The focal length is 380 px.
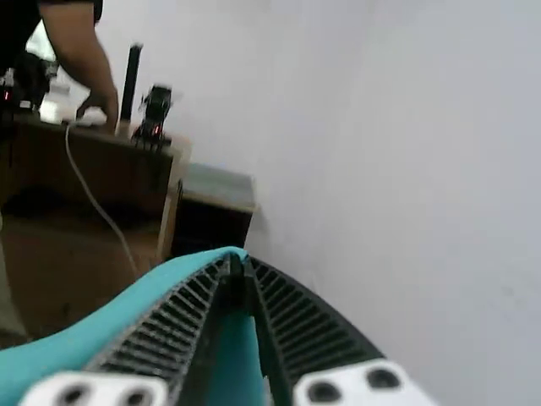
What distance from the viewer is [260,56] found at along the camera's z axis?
1.352 m

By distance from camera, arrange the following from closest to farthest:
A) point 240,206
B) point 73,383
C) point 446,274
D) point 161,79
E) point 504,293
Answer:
point 73,383 < point 504,293 < point 446,274 < point 240,206 < point 161,79

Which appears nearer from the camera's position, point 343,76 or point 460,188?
point 460,188

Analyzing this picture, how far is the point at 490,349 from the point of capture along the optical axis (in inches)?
21.94

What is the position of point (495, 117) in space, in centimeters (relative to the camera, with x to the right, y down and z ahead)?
(37.9, -13.3, 63.6)

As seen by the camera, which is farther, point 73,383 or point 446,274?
point 446,274

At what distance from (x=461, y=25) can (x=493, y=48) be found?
11.7cm

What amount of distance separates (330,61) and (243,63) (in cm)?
30.8

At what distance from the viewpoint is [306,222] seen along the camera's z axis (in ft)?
4.148

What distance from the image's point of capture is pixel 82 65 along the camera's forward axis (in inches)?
27.37

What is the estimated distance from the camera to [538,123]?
22.17 inches

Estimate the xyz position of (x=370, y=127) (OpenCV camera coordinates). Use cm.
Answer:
(27.6, -18.6, 101.4)

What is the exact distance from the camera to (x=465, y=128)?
2.274ft

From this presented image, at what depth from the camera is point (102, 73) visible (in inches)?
29.12

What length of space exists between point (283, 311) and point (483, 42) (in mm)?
773

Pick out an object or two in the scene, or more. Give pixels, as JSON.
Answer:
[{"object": "shirt", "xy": [93, 338]}]

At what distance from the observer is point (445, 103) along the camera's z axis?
0.757 meters

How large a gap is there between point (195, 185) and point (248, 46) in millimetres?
542
